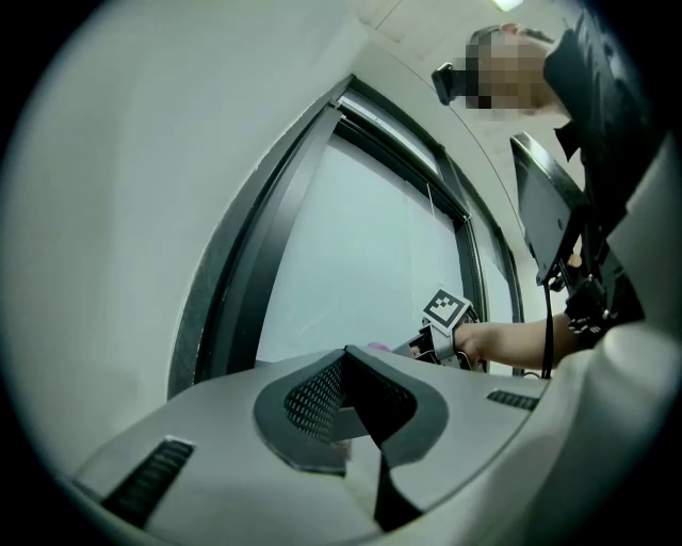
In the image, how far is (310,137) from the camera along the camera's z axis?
1.007ft

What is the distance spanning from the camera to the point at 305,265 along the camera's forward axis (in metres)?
0.320

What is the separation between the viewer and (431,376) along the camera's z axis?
0.065 m

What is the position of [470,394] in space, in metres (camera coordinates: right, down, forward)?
(0.053, 0.051, 0.047)

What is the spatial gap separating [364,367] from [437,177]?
84.7 cm

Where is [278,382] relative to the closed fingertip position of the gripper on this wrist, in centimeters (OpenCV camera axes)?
(-3.8, -0.3, -4.7)

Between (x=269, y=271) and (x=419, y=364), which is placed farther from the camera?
(x=269, y=271)

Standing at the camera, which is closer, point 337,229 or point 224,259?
point 224,259

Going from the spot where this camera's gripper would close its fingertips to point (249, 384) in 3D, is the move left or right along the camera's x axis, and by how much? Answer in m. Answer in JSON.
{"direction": "left", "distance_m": 0.050}

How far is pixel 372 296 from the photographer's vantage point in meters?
0.383

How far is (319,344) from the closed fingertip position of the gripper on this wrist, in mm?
207

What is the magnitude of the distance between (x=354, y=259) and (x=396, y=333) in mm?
221

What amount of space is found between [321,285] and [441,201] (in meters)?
0.764

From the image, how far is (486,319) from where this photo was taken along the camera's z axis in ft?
1.863

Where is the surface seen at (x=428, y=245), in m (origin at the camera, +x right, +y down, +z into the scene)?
(0.337, -0.106, 0.581)

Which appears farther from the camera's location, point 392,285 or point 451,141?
point 451,141

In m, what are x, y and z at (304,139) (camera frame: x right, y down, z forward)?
(-0.087, -0.302, 0.297)

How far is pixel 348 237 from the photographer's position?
39.5 cm

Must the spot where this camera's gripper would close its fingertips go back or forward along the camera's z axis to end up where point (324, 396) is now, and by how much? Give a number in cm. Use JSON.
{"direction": "back", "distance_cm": 3.1}

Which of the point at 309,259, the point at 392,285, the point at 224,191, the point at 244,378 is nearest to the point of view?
the point at 244,378

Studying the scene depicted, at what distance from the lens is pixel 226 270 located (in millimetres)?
178

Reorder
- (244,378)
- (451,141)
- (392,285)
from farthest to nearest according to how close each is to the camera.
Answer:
(451,141) > (392,285) > (244,378)

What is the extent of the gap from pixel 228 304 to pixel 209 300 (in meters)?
0.024

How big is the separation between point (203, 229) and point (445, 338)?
0.400 meters

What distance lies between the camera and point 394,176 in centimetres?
60.0

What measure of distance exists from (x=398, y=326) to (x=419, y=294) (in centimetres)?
14.3

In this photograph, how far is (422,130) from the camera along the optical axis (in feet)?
3.283
